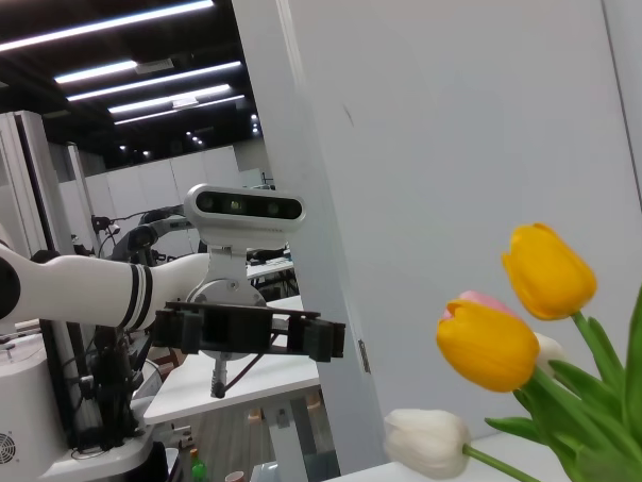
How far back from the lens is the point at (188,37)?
5.58 meters
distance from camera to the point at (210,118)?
5.99 meters
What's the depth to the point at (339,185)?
0.80 meters
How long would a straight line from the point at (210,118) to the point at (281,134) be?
4.86 meters
